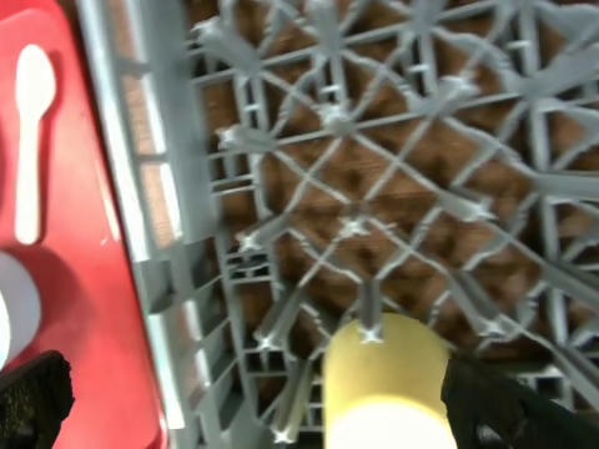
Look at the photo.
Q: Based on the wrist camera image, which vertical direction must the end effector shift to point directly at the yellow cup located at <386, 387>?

down

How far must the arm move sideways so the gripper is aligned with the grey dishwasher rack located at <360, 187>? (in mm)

right: 68 mm

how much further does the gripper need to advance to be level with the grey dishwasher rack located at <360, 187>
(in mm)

roughly 184 mm

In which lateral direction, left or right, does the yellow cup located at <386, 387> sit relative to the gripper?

right

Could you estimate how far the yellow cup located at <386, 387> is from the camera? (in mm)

roughly 178 mm

